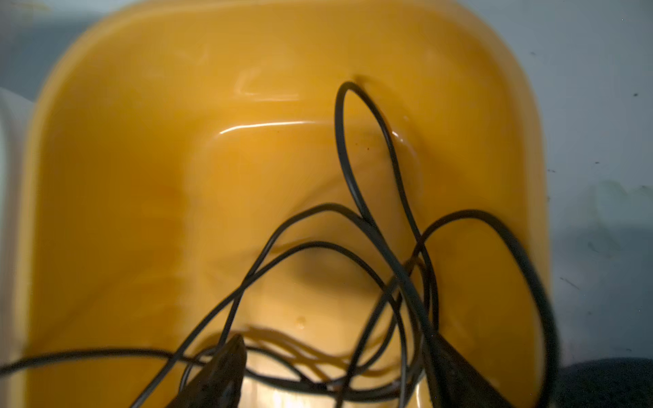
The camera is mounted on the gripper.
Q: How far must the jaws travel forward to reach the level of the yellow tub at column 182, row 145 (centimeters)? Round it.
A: Something like 6 centimeters.
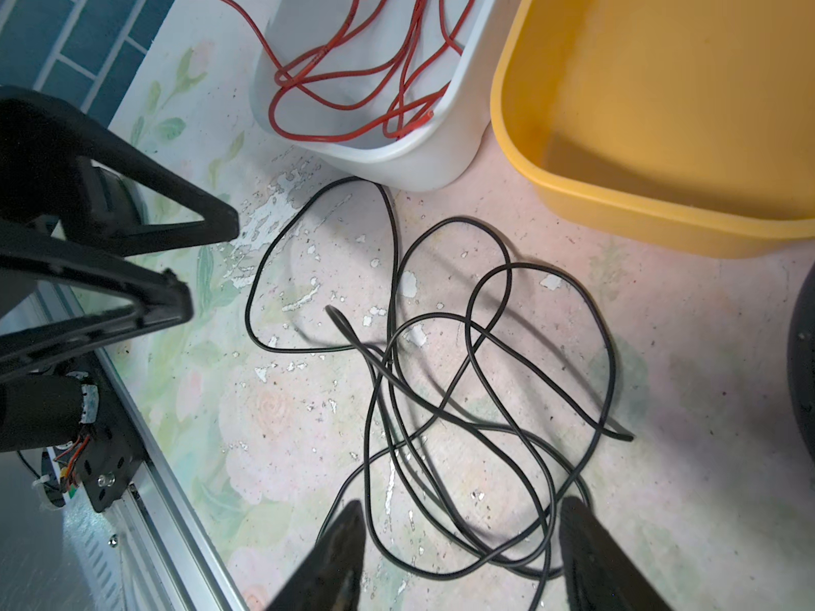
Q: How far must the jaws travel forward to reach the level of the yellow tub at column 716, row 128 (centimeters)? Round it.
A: Something like 15 centimeters.
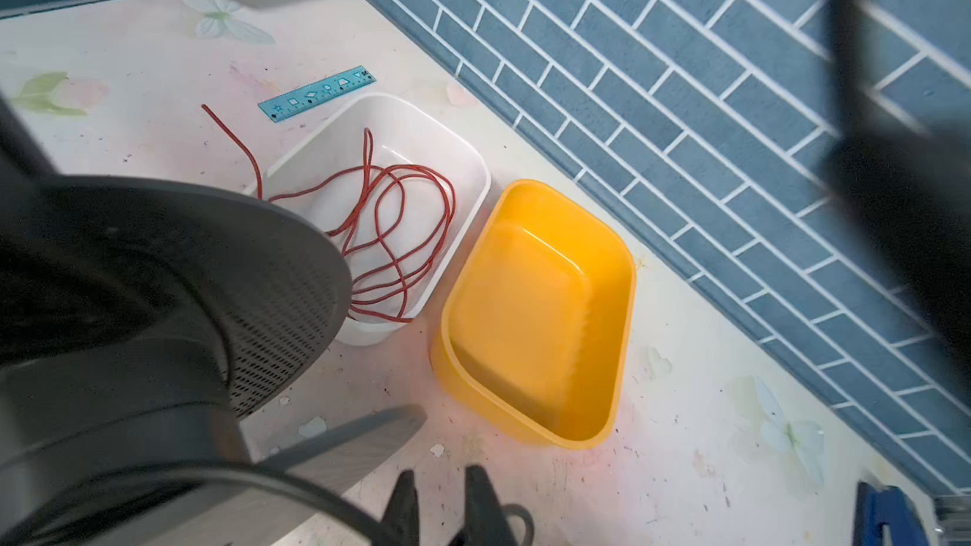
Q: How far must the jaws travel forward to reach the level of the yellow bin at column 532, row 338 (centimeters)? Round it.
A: Something like 27 centimeters.
